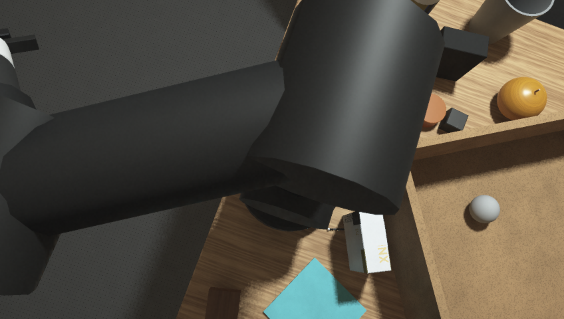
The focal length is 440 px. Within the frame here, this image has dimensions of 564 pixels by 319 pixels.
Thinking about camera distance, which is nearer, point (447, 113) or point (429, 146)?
point (429, 146)

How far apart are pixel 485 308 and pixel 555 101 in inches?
13.40

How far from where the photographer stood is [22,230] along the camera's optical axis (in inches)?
11.41

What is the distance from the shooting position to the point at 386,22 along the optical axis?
263 mm

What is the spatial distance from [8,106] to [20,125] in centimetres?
1.4

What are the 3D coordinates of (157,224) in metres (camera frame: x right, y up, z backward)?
(-0.421, -0.220, -1.511)

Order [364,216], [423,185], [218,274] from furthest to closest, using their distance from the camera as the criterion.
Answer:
[423,185] > [218,274] > [364,216]

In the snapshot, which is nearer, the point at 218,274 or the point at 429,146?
the point at 429,146

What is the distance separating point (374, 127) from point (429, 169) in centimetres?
43.4

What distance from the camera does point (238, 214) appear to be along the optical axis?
24.24 inches

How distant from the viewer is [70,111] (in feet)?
0.98

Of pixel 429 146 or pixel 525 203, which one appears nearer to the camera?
pixel 429 146

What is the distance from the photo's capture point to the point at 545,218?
653 mm

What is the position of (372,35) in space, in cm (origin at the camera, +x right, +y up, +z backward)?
(5.3, 7.3, -26.1)

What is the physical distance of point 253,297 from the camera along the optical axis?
0.60m

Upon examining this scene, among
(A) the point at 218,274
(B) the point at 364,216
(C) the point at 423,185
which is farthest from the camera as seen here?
(C) the point at 423,185

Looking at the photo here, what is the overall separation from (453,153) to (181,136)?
1.641 feet

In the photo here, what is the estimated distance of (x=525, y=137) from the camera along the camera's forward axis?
2.217ft

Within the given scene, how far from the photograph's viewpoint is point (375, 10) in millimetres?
264

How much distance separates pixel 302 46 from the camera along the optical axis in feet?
0.90

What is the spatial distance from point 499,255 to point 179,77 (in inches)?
50.22

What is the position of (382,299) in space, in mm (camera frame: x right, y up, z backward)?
(137, -192, -611)

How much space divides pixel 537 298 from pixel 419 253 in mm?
243
